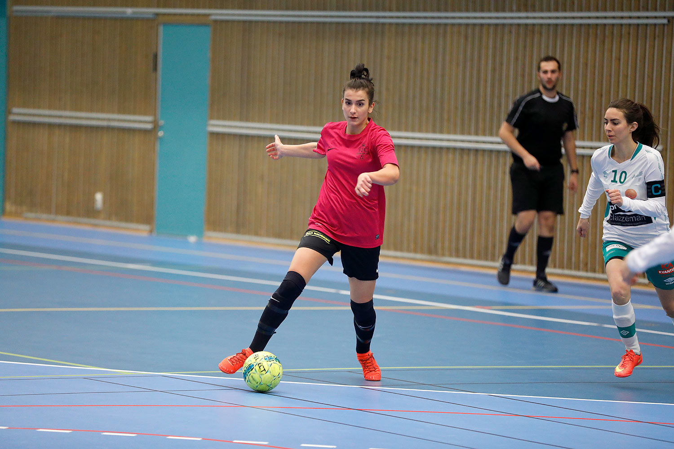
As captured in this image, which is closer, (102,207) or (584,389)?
(584,389)

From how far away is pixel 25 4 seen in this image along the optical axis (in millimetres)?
30031

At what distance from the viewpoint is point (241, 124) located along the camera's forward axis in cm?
2647

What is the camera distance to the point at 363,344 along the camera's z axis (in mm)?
11023

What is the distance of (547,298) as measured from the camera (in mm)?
18609

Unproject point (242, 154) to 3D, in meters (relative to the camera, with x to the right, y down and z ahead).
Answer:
(-1.39, -1.03, 26.64)

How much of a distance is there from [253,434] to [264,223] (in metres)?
18.3

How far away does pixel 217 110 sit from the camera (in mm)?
26922

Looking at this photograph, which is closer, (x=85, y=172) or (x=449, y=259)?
(x=449, y=259)

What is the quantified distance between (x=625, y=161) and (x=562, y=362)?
182cm

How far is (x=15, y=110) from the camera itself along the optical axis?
99.6 ft

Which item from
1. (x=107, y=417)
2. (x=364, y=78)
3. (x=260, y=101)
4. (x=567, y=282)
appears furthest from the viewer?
(x=260, y=101)

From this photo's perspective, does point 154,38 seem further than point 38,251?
Yes

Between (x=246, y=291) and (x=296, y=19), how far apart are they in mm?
8127

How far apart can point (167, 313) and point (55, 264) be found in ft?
19.5

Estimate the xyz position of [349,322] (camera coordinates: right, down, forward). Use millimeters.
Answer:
(107, 817, 15008)

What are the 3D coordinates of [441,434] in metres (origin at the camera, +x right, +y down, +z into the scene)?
(0.49, 0.99, 8.46)

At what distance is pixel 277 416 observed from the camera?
888 centimetres

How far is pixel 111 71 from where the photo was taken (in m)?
28.5

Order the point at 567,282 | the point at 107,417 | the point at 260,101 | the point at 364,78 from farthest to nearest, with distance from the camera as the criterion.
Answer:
1. the point at 260,101
2. the point at 567,282
3. the point at 364,78
4. the point at 107,417

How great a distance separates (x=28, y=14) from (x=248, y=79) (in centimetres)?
535

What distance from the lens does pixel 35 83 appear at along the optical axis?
30.0 m

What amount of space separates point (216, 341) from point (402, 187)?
38.0 ft
